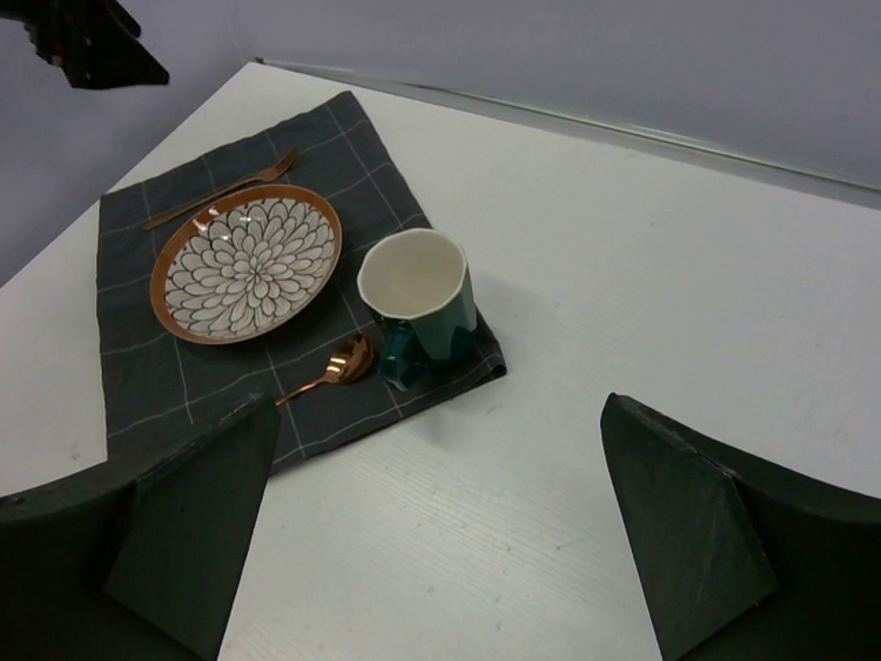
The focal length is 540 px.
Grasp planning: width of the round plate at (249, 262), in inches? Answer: Close to 8.0in.
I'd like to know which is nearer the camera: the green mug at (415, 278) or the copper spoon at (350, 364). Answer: The nearer one is the green mug.
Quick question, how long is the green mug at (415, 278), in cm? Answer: My estimate is 11.8cm.
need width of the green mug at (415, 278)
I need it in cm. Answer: I'd estimate 7.4cm.
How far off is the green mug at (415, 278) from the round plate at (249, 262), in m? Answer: The distance is about 0.254m.
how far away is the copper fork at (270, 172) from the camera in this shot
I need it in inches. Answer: 26.3in, roughly.
